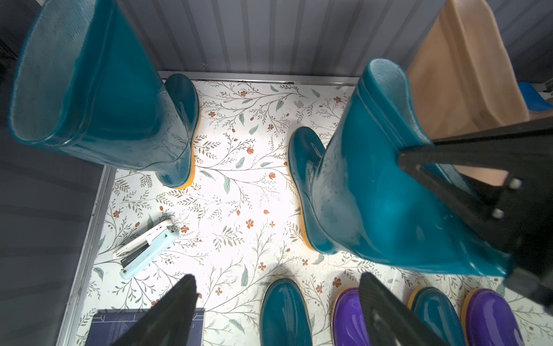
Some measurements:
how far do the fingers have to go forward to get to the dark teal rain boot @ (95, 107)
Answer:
Ignoring sideways offset, the dark teal rain boot @ (95, 107) is ahead of the fingertips along the tool axis by 0.112 metres.
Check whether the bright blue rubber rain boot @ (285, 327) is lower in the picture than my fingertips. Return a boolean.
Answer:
True.
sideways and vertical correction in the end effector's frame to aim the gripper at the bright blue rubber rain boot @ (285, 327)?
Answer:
Aligning the claw with the bright blue rubber rain boot @ (285, 327) in the gripper's frame takes 0.014 metres right and 0.248 metres down.
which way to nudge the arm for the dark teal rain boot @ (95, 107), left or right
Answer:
The dark teal rain boot @ (95, 107) is positioned to the gripper's left.
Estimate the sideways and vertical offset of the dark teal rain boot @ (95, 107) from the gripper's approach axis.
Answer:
In the gripper's frame, pointing the fingers straight at the dark teal rain boot @ (95, 107) calls for a shift of 0.158 metres left and 0.059 metres up.
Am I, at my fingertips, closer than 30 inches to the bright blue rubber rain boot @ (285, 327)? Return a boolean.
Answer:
True
